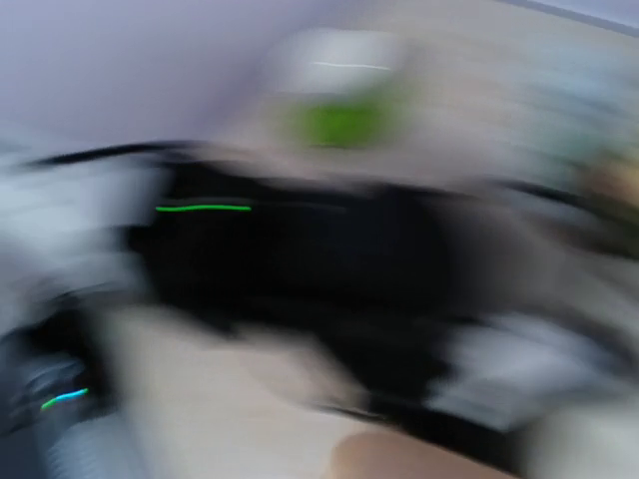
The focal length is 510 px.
Any idea how far point 260,134 is from point 161,181, in inches?
20.6
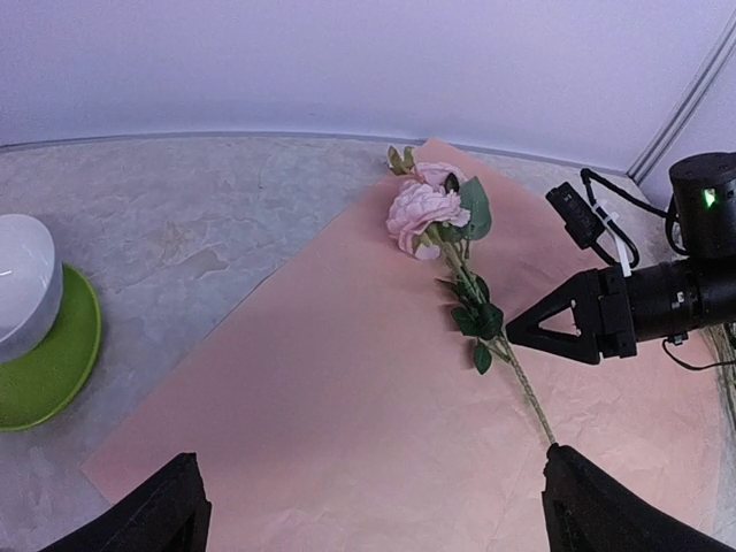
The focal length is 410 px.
Any idea how far point 183,401 is from point 376,473, in inches?
5.7
